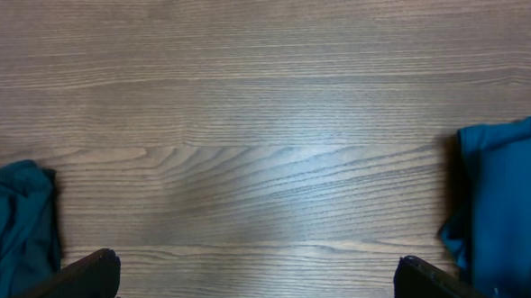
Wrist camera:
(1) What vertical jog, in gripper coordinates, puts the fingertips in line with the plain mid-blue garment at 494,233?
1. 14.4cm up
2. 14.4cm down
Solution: 2.
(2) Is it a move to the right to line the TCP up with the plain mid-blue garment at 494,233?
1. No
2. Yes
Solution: 2.
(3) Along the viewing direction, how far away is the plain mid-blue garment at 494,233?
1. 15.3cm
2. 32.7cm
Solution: 2.
